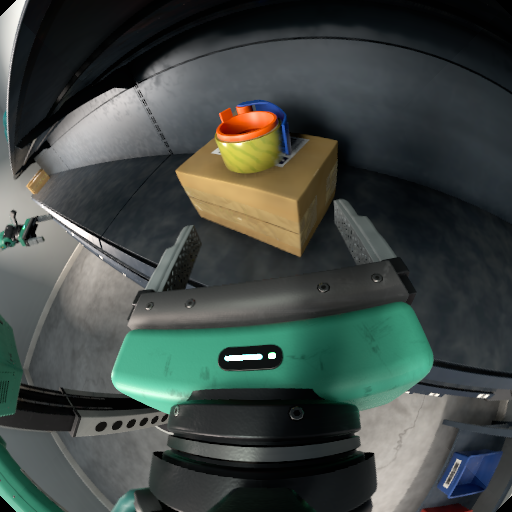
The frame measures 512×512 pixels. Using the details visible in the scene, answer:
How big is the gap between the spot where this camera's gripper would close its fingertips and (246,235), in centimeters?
18.6

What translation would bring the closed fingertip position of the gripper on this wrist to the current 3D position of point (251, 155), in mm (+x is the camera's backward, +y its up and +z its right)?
(-61, 89, -11)

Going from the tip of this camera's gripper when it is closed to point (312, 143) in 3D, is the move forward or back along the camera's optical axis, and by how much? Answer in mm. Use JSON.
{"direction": "forward", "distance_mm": 101}

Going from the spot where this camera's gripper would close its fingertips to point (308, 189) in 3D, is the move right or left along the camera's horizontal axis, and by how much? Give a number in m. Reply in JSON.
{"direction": "right", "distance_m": 0.053}

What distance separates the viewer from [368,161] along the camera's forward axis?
1.181 ft

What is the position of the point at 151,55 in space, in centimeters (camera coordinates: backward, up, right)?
(-28.6, 46.2, -24.1)

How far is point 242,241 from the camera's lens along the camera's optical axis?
1.124 ft

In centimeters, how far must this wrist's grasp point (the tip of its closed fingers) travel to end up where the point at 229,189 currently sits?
12.2

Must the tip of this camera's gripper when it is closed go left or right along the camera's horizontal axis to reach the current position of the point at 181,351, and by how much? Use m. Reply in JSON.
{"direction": "left", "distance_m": 0.030}

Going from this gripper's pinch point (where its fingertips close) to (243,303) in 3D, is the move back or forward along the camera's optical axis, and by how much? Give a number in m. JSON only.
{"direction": "back", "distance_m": 0.089}

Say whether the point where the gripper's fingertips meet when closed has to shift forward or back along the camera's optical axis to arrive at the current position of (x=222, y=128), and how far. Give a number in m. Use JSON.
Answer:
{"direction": "forward", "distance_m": 0.075}

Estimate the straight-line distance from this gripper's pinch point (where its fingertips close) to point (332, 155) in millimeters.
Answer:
178

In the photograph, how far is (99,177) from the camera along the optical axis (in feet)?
2.287

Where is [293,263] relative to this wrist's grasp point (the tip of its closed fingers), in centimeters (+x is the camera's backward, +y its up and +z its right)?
(-14.0, -3.7, 4.8)

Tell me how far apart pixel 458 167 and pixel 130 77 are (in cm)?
78.5

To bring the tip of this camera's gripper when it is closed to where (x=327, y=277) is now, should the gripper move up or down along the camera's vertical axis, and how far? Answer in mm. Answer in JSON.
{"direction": "down", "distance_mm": 34}

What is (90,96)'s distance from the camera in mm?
281

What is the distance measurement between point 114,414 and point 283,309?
3.362 feet

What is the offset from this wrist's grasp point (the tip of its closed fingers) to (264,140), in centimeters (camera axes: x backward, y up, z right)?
(-4.8, 10.2, 0.3)

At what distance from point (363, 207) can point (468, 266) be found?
0.728 ft
